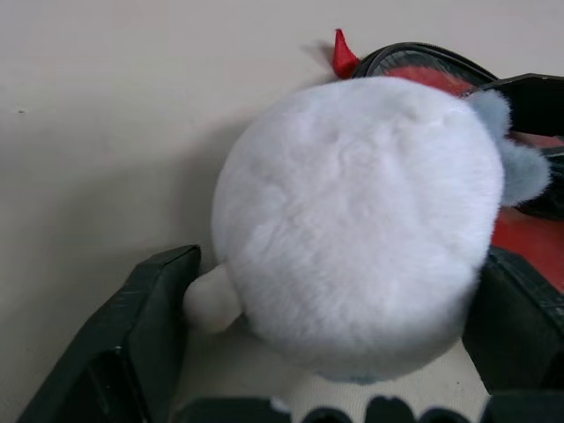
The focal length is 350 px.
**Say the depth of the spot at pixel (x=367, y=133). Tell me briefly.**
The scene depth at the spot at pixel (x=367, y=133) is 75mm.

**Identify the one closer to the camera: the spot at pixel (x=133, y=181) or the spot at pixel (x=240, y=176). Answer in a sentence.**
Out of the spot at pixel (x=133, y=181) and the spot at pixel (x=240, y=176), closest to the camera is the spot at pixel (x=240, y=176).

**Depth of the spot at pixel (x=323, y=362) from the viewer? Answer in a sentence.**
Seen from the camera, the spot at pixel (x=323, y=362) lies at a depth of 69mm.

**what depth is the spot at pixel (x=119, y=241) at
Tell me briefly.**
The spot at pixel (x=119, y=241) sits 103mm from the camera.

